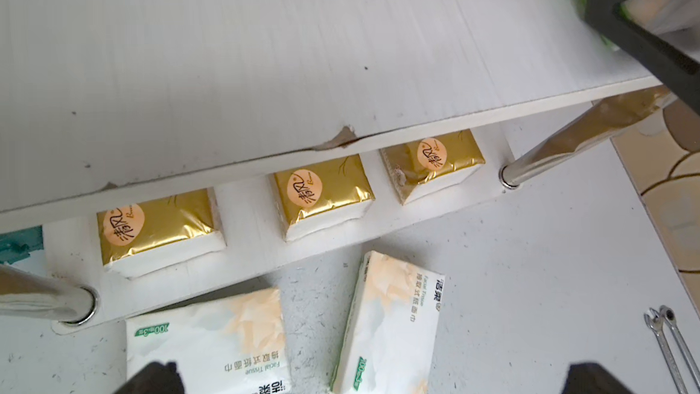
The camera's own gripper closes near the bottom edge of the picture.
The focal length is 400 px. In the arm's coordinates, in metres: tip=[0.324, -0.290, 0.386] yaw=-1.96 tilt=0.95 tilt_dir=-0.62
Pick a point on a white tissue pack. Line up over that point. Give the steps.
White tissue pack: pixel (390, 335)
Going straight down, the gripper lands at: (267, 368)
Gap right in the image ≈ 0.116 m
Gap up in the image ≈ 0.028 m
Image right, in the arm's axes = (cos(yaw), sin(yaw)) = (cos(-1.96), sin(-1.96)) = (-0.379, -0.925)
Image up, in the arm's axes = (-sin(yaw), cos(yaw)) = (0.925, -0.379)
Move = gap right · image right + gap up · image up = 0.116 · (-0.379, -0.925) + 0.028 · (0.925, -0.379) = (-0.018, -0.118) m
Target = tip + move = (0.324, -0.290) + (-0.018, -0.118) = (0.306, -0.408) m
Length of the move = √((-0.018)² + (-0.118)²) = 0.119 m
Already lined up (within 0.02 m)? 0.119 ≥ 0.02, so no
